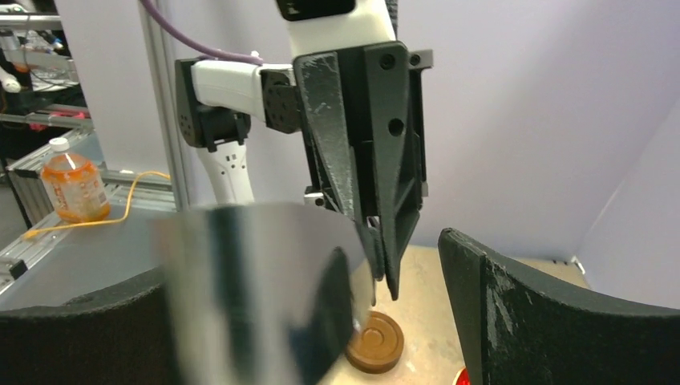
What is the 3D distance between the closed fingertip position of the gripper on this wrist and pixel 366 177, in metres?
0.038

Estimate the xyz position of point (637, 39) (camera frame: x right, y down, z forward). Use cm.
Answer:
(53.6, -29.2, 63.4)

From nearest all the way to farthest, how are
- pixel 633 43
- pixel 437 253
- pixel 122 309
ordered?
pixel 122 309 < pixel 633 43 < pixel 437 253

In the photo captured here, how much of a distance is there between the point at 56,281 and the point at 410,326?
0.700m

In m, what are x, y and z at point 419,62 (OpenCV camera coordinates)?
(0.040, -0.074, 0.189)

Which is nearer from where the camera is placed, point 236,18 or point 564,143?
point 236,18

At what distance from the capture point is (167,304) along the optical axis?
0.084 meters

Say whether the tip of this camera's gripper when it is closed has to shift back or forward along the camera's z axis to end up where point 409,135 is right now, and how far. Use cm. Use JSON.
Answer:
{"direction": "forward", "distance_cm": 4.4}

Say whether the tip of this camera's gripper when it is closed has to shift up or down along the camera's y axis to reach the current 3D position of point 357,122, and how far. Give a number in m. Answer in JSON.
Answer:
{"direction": "up", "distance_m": 0.054}

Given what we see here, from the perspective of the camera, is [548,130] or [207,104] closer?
[207,104]

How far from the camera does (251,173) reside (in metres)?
0.847

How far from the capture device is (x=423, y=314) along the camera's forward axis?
71.0cm

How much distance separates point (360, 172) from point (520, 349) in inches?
4.41

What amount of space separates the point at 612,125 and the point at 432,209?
0.417 m

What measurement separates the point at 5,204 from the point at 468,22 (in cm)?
174.3

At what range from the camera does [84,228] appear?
804 millimetres

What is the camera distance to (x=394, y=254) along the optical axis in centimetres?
16.0

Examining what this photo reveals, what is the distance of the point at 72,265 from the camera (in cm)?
71.2

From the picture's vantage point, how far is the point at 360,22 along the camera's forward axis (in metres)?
0.183

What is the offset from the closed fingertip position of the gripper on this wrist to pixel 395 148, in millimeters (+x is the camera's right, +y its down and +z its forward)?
(25, -39, 19)

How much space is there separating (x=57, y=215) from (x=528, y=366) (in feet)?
3.335

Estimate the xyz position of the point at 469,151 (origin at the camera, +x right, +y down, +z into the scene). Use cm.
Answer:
(27.5, -10.4, 78.0)

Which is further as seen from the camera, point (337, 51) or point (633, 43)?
point (633, 43)

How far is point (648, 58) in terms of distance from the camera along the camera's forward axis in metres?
0.650

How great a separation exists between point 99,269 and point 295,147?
483 mm

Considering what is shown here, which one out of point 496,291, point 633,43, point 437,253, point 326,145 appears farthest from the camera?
point 437,253

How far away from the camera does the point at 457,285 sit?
12.7cm
